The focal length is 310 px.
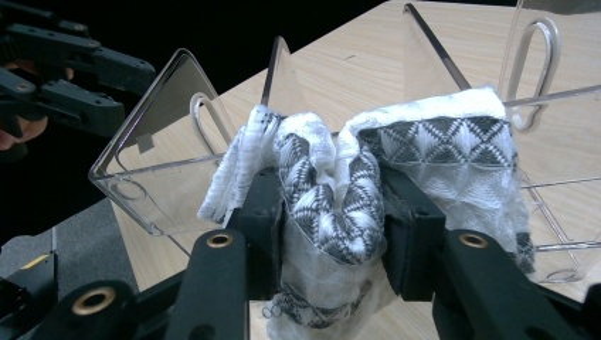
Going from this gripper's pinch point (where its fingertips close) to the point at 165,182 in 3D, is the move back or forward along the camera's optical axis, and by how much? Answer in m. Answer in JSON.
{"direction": "forward", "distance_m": 0.022}

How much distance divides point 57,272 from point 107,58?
1.39 meters

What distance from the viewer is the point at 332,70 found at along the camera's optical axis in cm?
45.2

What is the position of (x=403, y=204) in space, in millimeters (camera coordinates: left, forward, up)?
(-23, 69, -8)

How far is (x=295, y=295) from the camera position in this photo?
79mm

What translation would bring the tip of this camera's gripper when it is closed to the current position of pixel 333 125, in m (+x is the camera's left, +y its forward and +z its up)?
(-0.030, 0.243, 0.058)

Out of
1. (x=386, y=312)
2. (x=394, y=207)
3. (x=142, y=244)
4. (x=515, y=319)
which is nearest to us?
(x=515, y=319)

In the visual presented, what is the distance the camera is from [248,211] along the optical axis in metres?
0.07

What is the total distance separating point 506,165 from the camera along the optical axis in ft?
0.25

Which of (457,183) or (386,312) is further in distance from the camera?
(386,312)

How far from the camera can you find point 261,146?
87 millimetres

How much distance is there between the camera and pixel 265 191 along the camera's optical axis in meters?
0.07

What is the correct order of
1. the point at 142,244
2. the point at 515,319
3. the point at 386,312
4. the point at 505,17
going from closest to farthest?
the point at 515,319, the point at 386,312, the point at 142,244, the point at 505,17

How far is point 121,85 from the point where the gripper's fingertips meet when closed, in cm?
17.7

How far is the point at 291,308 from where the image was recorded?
80 mm

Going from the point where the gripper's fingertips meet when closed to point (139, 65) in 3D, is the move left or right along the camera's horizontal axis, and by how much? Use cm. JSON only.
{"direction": "left", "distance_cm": 11.4}

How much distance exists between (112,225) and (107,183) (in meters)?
1.41

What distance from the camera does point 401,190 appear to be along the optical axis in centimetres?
7.3

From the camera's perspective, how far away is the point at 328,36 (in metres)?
0.55

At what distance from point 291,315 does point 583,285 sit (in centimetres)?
19.8

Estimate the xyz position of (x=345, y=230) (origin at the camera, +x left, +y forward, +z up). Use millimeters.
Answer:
(-10, 67, -13)

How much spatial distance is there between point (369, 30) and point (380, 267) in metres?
0.52

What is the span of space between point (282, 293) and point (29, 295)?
4.941 feet

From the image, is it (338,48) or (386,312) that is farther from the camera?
(338,48)

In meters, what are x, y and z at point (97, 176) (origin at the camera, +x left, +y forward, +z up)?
(0.088, 0.133, -0.003)

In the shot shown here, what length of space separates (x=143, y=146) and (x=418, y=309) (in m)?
0.19

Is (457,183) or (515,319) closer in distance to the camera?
(515,319)
